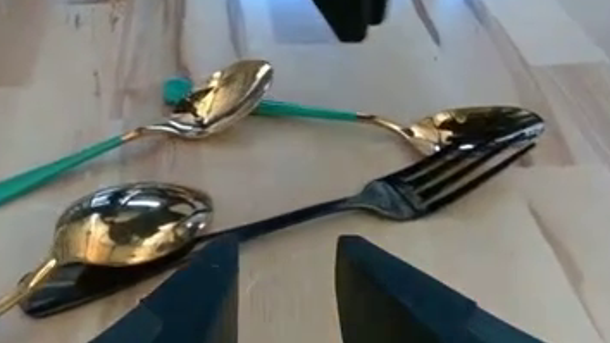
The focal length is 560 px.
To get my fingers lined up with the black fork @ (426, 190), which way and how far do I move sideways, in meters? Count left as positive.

-0.073

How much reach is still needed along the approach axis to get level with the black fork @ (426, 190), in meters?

0.116

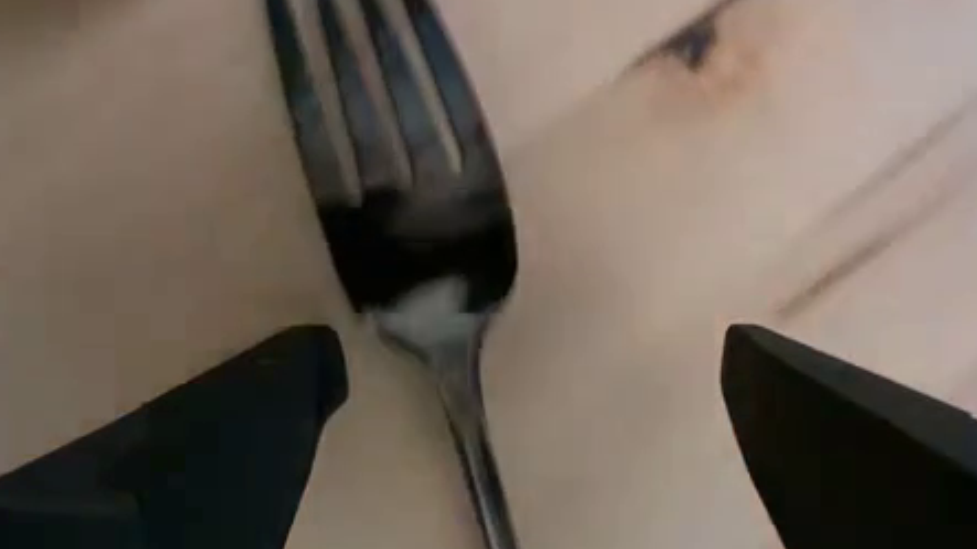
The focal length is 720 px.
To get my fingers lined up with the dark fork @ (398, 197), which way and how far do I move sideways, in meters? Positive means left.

0.015

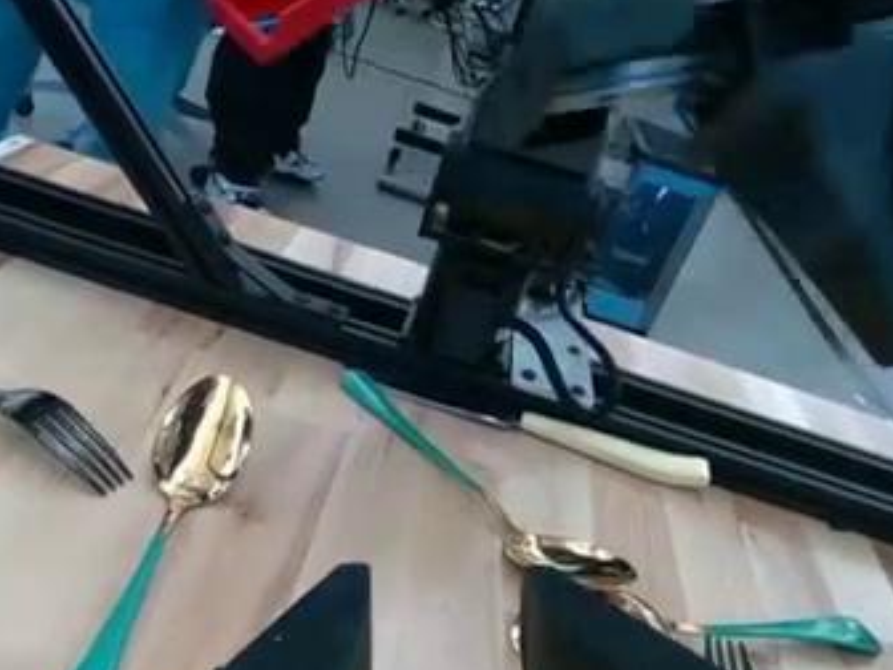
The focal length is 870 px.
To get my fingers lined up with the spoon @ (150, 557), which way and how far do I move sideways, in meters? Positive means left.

0.097

